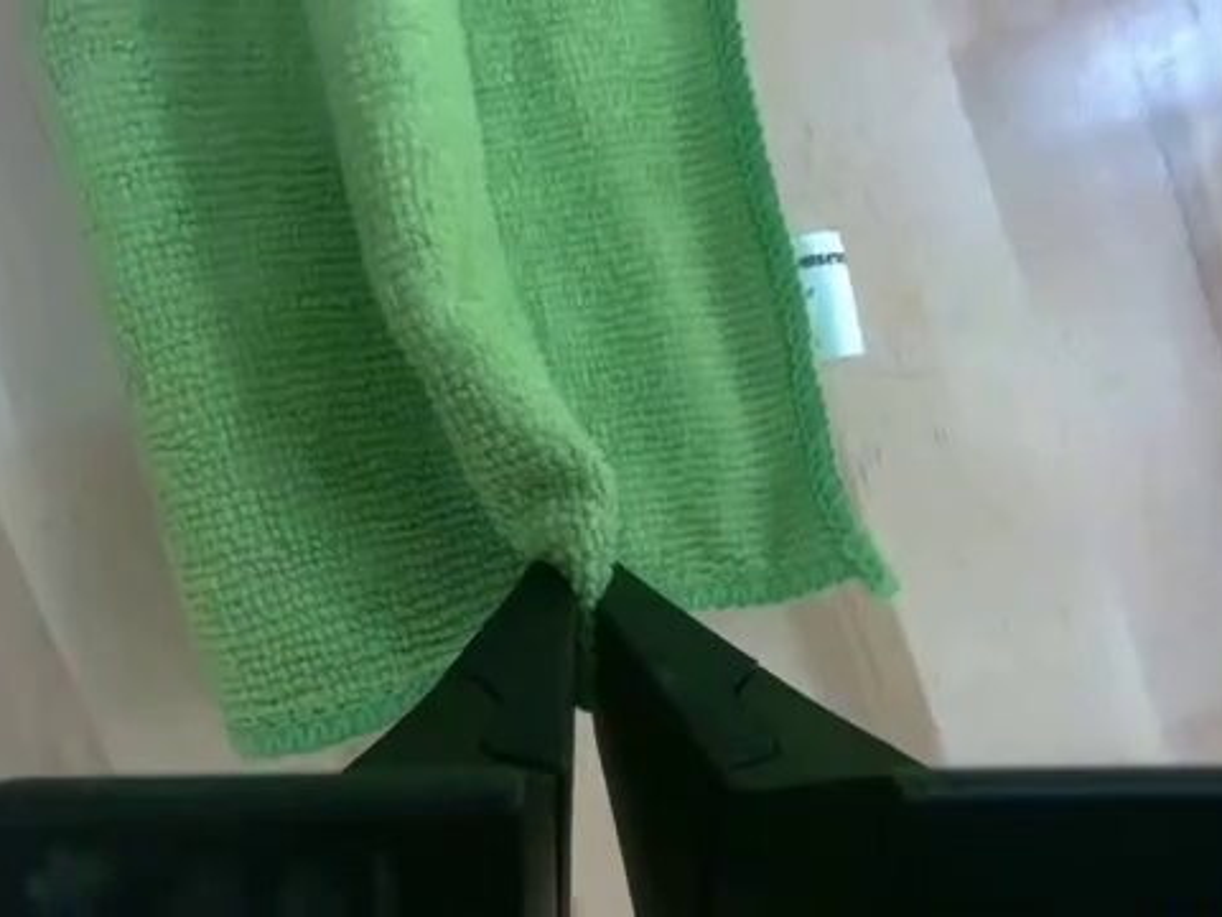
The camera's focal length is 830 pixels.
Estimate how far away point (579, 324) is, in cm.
13.2
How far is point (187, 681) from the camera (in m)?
0.130
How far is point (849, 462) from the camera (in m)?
0.147
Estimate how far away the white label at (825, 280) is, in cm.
14.5
